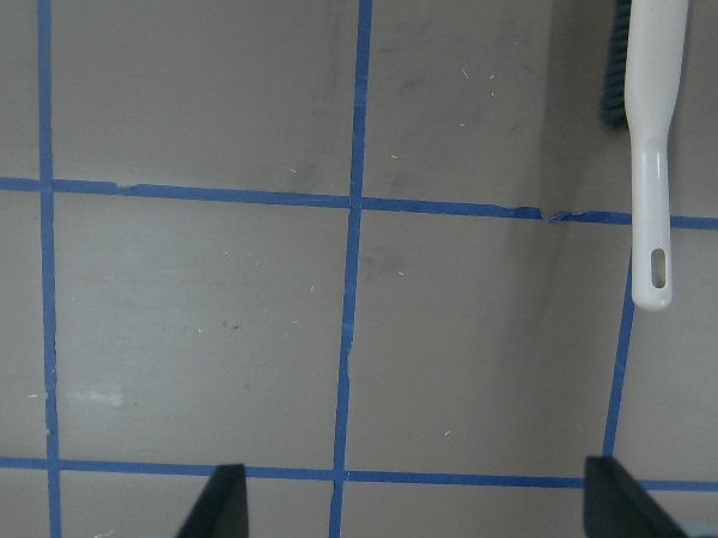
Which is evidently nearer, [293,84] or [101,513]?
[293,84]

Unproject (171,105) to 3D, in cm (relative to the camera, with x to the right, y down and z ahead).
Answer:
(-14.5, -12.6, 43.3)

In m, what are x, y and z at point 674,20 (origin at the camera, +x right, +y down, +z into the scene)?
(0.217, -0.171, 0.378)

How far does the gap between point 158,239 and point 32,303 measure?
116 millimetres

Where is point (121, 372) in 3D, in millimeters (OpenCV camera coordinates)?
(-198, 86, 466)

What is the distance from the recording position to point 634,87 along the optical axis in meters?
0.39

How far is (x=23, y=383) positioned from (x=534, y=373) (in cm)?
43.0

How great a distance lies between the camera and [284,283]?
1.499 feet

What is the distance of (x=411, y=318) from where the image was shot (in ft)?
1.52

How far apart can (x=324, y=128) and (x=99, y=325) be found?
0.24 meters

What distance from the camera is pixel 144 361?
46.5 centimetres

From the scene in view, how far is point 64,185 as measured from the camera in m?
0.44

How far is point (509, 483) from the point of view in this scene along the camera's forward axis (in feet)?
1.61

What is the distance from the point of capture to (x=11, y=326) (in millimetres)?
457

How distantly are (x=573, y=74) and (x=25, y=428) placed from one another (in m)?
0.54

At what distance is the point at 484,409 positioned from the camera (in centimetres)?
47.9

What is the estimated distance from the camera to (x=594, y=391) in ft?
1.57

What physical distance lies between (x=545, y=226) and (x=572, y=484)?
0.771 feet

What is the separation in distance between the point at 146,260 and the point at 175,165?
8.0cm

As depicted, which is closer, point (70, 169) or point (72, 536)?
point (70, 169)
